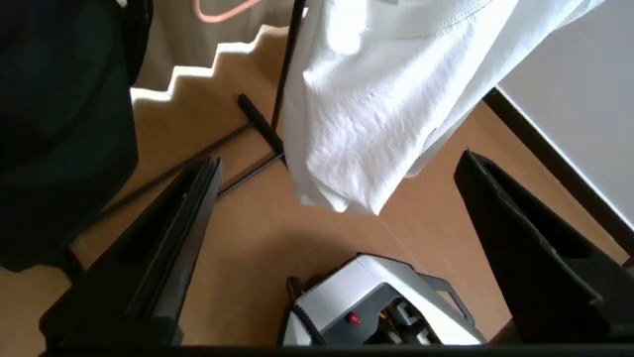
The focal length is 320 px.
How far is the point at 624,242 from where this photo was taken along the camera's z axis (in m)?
1.290

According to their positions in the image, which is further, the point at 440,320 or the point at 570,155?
the point at 570,155

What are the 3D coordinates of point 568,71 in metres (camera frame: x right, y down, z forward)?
(0.918, -0.382, 1.143)

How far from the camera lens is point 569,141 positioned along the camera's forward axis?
4.170 ft

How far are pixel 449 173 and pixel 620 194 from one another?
25.17 inches

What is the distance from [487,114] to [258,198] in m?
1.098

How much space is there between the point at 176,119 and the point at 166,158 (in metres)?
0.156

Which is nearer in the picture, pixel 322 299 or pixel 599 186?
pixel 322 299

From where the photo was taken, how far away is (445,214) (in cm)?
125.5

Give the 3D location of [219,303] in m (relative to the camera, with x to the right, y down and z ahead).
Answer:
(-0.291, 0.394, 1.012)

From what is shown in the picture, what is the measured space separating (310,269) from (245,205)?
31.4 cm

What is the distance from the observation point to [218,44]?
123.0 centimetres

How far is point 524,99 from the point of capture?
1326mm

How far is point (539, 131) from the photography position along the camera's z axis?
133.8cm

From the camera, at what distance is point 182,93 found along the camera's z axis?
121.5 centimetres

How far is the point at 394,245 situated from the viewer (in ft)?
3.867

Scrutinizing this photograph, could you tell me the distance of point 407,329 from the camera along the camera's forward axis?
864 millimetres

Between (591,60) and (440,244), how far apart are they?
798 mm

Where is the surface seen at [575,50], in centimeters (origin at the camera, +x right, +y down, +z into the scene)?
(89.9, -43.8, 108.9)

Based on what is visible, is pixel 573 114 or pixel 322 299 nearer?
pixel 322 299

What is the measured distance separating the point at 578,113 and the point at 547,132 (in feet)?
0.470
